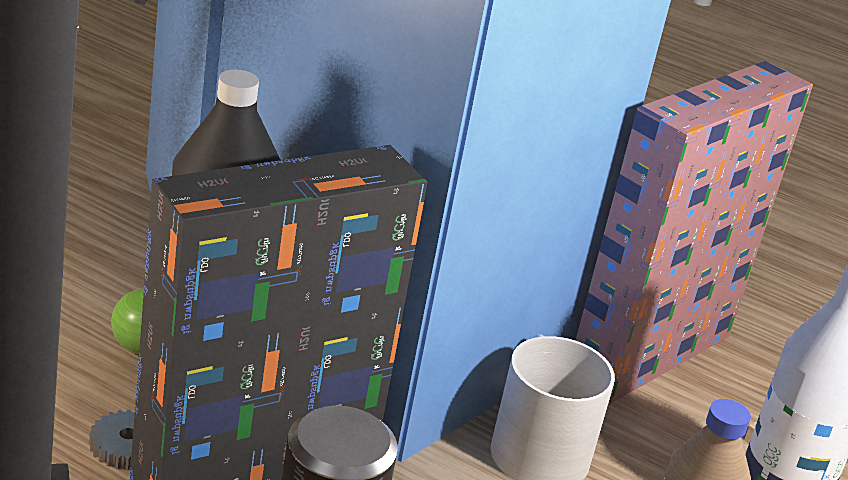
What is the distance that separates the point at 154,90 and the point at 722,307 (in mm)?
607

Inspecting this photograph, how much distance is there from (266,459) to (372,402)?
3.76 inches

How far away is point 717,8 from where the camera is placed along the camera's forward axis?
225.6cm

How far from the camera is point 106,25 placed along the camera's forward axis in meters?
1.876

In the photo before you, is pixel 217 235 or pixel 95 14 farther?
pixel 95 14

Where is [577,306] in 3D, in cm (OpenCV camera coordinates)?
(14.2, 6.1, 138.6)

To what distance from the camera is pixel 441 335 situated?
121.6 centimetres

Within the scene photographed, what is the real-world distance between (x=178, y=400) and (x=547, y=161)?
1.163 feet

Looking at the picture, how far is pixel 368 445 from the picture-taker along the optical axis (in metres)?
0.714

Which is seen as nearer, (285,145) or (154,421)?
(154,421)

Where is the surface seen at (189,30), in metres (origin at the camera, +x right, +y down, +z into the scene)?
(-0.207, -0.185, 1.326)

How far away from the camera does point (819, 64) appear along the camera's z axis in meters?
2.138

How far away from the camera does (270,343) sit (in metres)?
1.099

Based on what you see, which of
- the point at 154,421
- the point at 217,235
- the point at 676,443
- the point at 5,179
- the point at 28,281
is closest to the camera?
the point at 5,179

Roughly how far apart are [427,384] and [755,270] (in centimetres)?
53.6

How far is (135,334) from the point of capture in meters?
1.302

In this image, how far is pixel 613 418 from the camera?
136.6 centimetres

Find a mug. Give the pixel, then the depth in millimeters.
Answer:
(546, 421), 1230 millimeters
